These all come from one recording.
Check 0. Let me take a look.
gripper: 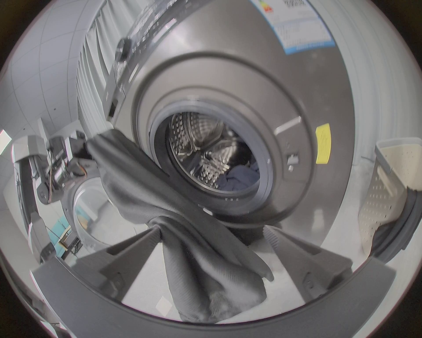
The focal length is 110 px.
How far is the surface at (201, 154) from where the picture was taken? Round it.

25 inches

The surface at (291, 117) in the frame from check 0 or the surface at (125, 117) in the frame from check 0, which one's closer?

the surface at (291, 117) in the frame from check 0

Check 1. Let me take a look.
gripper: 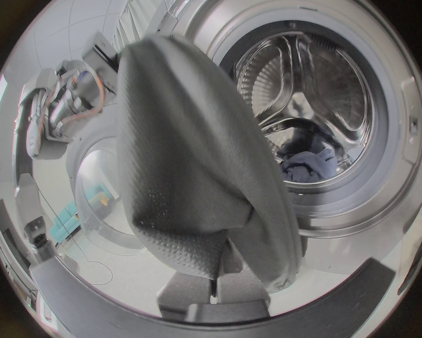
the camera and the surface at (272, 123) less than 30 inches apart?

yes

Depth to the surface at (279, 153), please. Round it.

19 inches

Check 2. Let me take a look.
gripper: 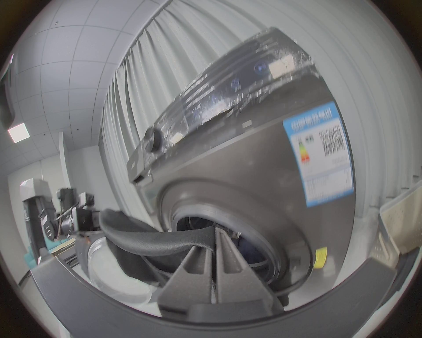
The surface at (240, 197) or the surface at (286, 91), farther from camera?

the surface at (240, 197)

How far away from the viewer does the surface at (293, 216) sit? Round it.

5 inches

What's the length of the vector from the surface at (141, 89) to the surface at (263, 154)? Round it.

58 inches

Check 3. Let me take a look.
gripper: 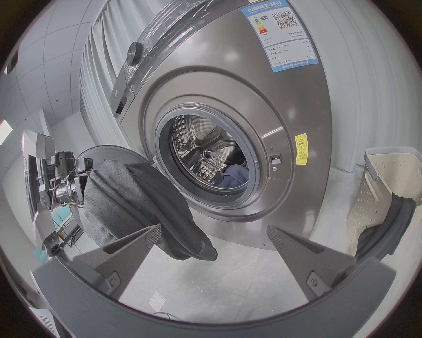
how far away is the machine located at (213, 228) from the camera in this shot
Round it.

21 inches

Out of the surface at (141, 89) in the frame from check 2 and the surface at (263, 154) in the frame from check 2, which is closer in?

the surface at (263, 154) in the frame from check 2

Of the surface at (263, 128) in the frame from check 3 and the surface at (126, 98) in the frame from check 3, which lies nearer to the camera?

the surface at (263, 128) in the frame from check 3

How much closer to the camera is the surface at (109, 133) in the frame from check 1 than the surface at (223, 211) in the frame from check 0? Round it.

5 inches

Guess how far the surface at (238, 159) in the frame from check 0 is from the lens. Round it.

24 inches

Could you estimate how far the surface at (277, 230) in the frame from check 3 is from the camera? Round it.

3 inches

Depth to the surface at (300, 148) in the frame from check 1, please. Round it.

16 inches

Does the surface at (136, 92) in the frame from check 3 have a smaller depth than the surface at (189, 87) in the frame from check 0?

no

